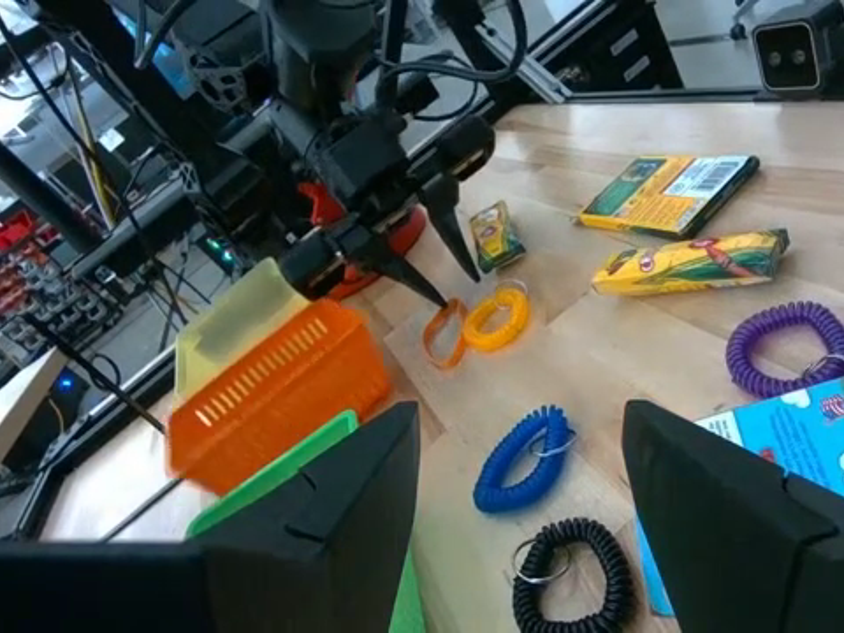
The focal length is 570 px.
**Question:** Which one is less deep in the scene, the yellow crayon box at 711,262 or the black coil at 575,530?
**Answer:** That's the black coil.

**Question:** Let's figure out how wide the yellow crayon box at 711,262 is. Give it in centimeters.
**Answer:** About 2.4 cm.

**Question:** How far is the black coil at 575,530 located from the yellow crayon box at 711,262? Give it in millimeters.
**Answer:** Close to 145 mm.

